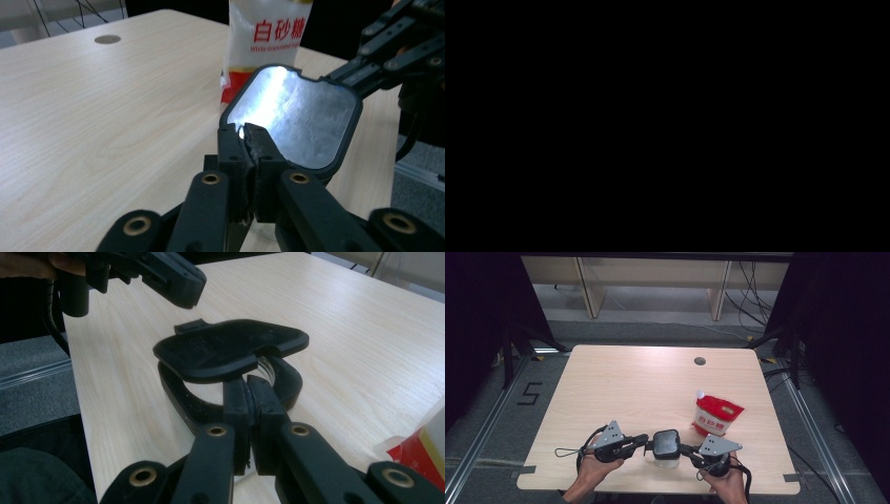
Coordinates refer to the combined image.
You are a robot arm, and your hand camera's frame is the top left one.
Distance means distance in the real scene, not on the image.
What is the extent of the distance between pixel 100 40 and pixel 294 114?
17.67 inches

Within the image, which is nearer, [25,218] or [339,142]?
[339,142]

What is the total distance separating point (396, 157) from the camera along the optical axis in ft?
0.885

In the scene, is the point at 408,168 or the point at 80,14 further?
the point at 80,14

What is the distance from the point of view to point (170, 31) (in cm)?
50.7

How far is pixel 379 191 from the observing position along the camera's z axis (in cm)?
22.4

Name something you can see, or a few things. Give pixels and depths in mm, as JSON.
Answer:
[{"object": "lid", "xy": [293, 119], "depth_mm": 126}]

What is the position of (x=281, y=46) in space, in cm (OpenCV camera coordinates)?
(6.7, -9.0, 25.8)

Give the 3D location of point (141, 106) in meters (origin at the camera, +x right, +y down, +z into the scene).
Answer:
(-0.105, -0.025, 0.293)

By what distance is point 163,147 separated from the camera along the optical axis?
24.4cm

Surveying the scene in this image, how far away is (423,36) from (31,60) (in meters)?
0.494

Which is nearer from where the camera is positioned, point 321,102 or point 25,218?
point 321,102

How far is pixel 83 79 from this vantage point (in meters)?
0.332

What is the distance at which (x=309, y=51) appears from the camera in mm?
487

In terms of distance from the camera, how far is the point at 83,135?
24.5cm

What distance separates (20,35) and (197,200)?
1708 mm

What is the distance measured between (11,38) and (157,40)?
4.309ft

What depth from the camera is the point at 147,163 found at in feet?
0.741
